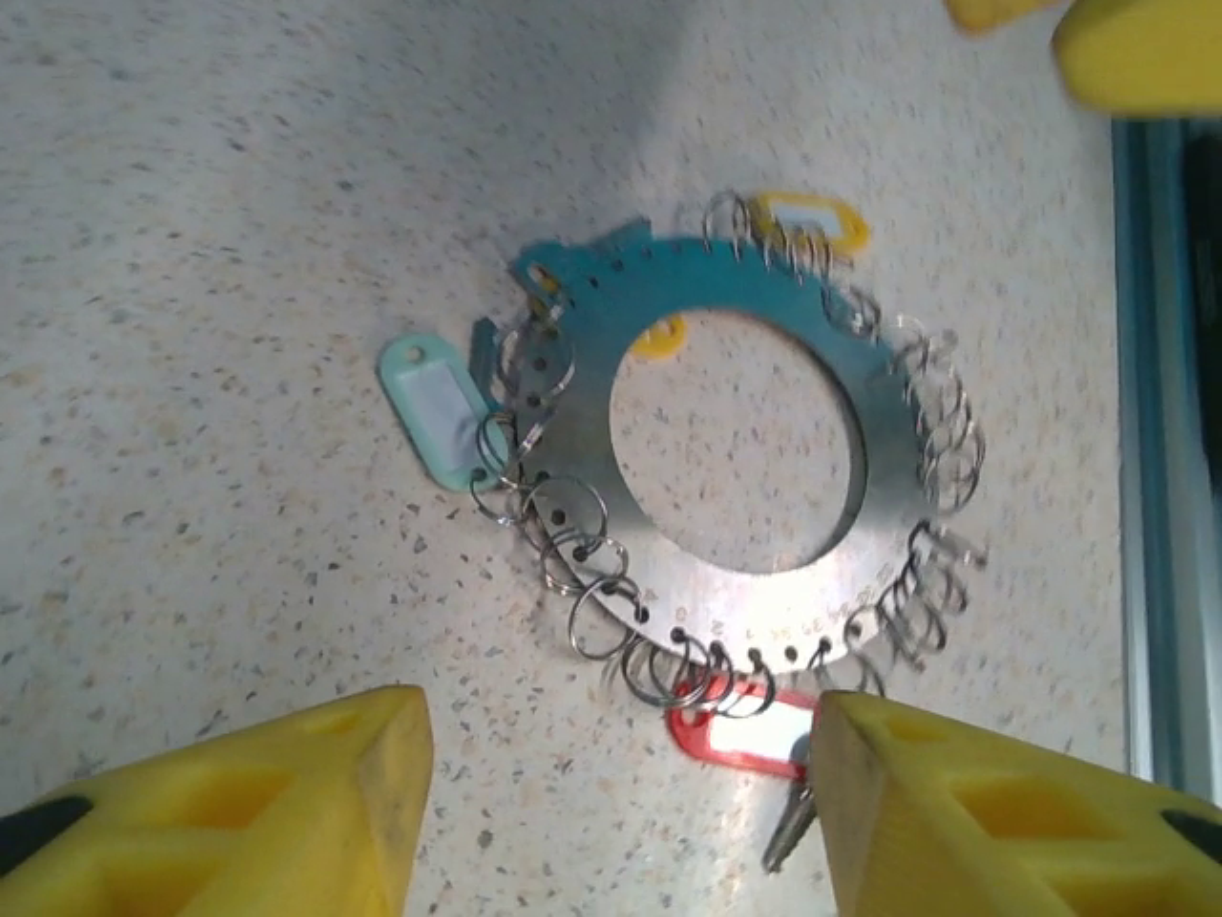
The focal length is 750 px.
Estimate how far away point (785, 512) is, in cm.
22.6
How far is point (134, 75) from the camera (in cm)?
21.0
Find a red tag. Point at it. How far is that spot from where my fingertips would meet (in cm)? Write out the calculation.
Where the fingertips would meet: pixel (621, 730), depth ≈ 9.3 cm
Red tag: pixel (770, 744), depth ≈ 19.8 cm
Forward = object depth - fingertip depth = 19.8 - 9.3 = 10.5 cm
Right of the fingertips ≈ 4.1 cm
Down from the fingertips ≈ 4.2 cm
Distance = sqrt(forward^2 + right^2 + down^2) = sqrt(10.5^2 + 4.1^2 + 4.2^2) = 12.0 cm
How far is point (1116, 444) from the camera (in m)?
0.282
